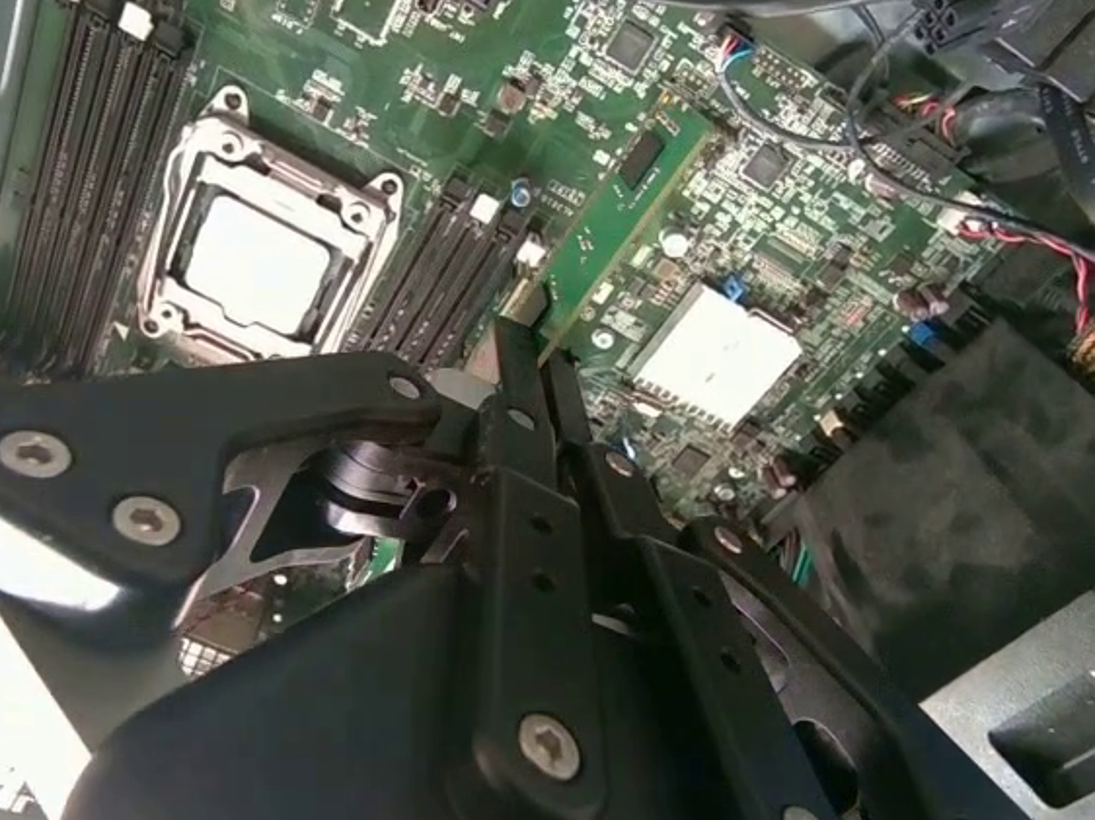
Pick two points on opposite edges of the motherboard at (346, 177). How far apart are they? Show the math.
True span ≈ 31.5 cm
Edges: (20, 107), (947, 308)
Apparent span = √((947 - 20)² + (308 - 107)²) = 949 px
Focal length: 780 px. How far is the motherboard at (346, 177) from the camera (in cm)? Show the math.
Distance = focal length × true span / apparent span = 780 × 31.5 / 949 = 25.9 cm
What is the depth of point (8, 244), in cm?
27.9
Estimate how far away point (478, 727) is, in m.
0.064
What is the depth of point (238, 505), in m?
0.098
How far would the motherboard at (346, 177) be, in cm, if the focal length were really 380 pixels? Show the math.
Distance = focal length × true span / apparent span = 380 × 31.5 / 949 = 12.6 cm
